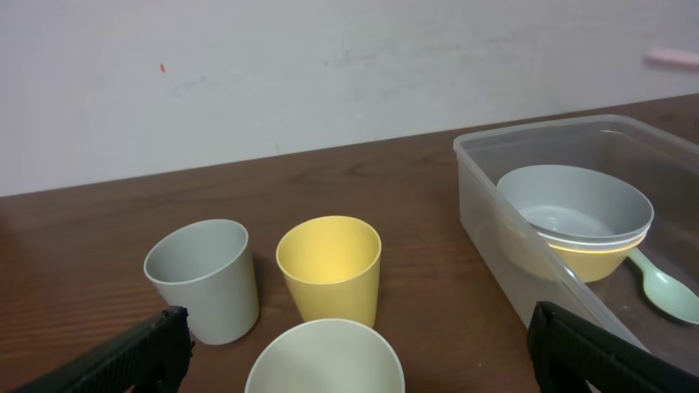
To shift the view from the yellow cup near (329, 250) toward the pale round plastic cup near (198, 265), should the camera pan left or right?
Answer: left
In a horizontally flipped copy of this photo, is the yellow cup near (329, 250) to the right or left of the pale round plastic cup near (198, 265)?
Answer: left
